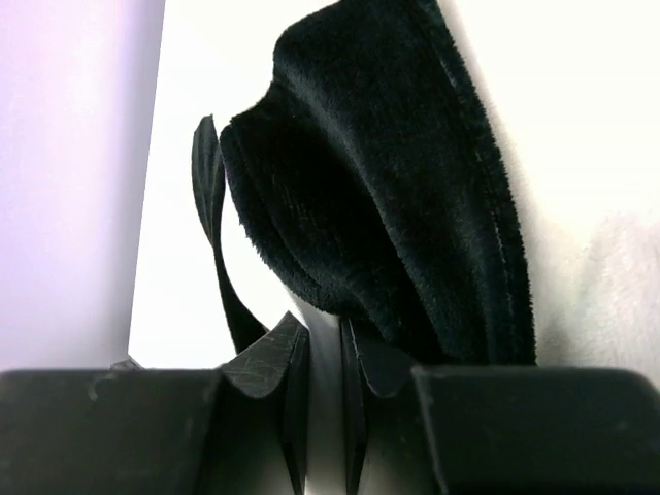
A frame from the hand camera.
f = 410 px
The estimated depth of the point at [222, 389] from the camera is 4.3 centimetres.
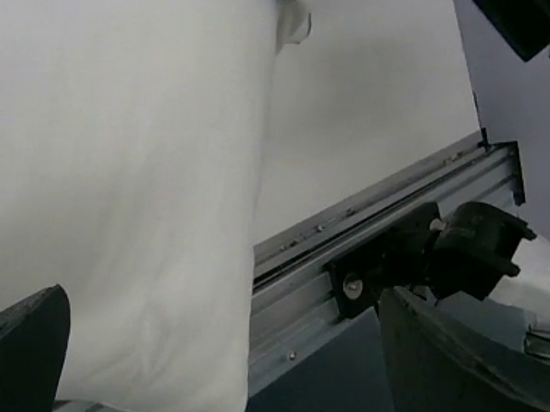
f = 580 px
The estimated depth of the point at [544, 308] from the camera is 52.1 centimetres.
